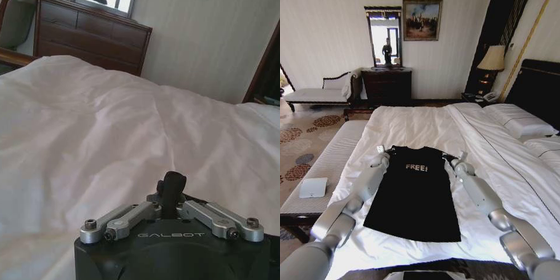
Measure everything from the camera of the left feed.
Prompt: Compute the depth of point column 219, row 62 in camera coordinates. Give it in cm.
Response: 322.1

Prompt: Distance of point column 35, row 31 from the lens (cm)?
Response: 251.3

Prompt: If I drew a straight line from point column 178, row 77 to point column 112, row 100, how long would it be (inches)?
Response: 104.9

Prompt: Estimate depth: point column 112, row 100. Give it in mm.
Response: 788

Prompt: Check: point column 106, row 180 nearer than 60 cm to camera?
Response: Yes

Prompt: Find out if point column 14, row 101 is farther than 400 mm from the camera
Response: Yes

